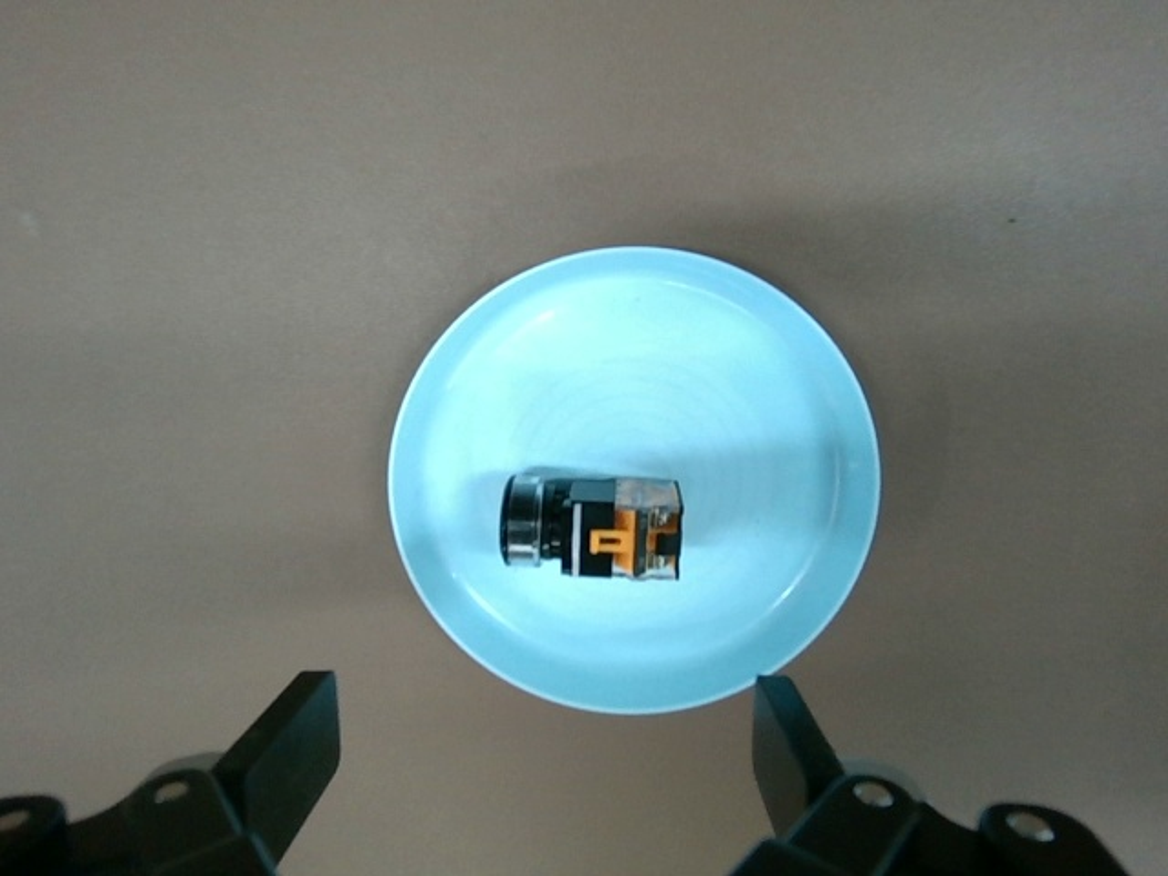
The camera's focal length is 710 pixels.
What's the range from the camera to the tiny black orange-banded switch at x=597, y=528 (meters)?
~0.253 m

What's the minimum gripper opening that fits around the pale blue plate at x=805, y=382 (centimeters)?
~18.6 cm

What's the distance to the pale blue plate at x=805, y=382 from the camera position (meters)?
~0.265 m

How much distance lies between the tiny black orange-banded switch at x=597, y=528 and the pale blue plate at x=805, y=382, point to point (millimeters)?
~95 mm

